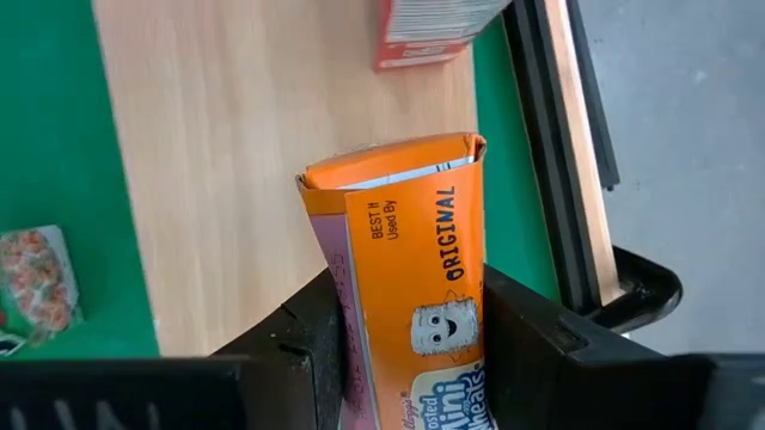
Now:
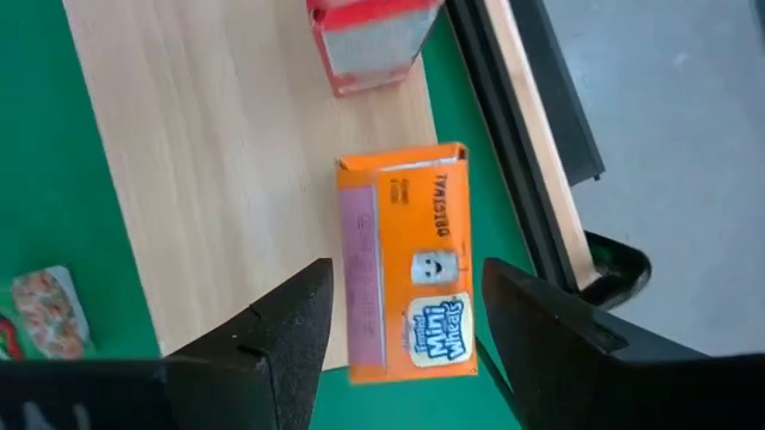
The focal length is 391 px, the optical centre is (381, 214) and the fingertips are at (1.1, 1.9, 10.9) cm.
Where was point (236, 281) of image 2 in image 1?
[244, 261]
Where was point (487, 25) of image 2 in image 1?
[541, 17]
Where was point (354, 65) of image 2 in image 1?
[408, 34]
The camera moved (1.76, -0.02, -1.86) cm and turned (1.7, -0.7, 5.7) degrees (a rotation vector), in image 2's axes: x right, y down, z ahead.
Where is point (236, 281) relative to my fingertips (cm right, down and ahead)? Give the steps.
Match in image 1: (244, 261)
Lens distortion: small
With the camera's turn undone = (244, 261) rotated by (-1.7, 0.7, -5.7) degrees = (255, 286)
Disparity in x = 255 - 236 = 19 px
Pixels from centre = 255 - 381 = -126 px
Depth = (focal length * move right - pixels from centre * move ahead) / disparity = (391 * 1.76 - (-126) * (-1.86)) / 19 = (688.16 - 234.36) / 19 = 453.8 / 19 = 23.9 cm
Right of the camera = (x - centre x) * depth / focal length = (236 - 381) * 23.9 / 391 = -8.9 cm
Down from the camera = (y - centre y) * depth / focal length = (281 - 214) * 23.9 / 391 = 4.1 cm
From the fingertips = (right, down, depth) - fingertips = (-8.9, 4.1, 23.9) - (1.1, 1.9, 10.9) = (-10.0, 2.2, 13.0) cm
Would closing now pinch that exact spot? no
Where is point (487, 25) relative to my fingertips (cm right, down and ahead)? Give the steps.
Match in image 1: (541, 17)
Lens distortion: small
With the camera's turn undone = (541, 17) rotated by (-1.7, 0.7, -5.7) degrees = (525, 16)
Disparity in x = 525 - 487 = 38 px
Pixels from centre = 525 - 381 = 144 px
Depth = (focal length * move right - pixels from centre * move ahead) / disparity = (391 * 1.76 - 144 * (-1.86)) / 38 = (688.16 - (-267.84)) / 38 = 956 / 38 = 25.2 cm
Right of the camera = (x - centre x) * depth / focal length = (487 - 381) * 25.2 / 391 = 6.8 cm
Down from the camera = (y - centre y) * depth / focal length = (25 - 214) * 25.2 / 391 = -12.2 cm
From the fingertips = (right, down, depth) - fingertips = (6.8, -12.2, 25.2) - (1.1, 1.9, 10.9) = (5.7, -14.1, 14.3) cm
Would closing now pinch that exact spot? no
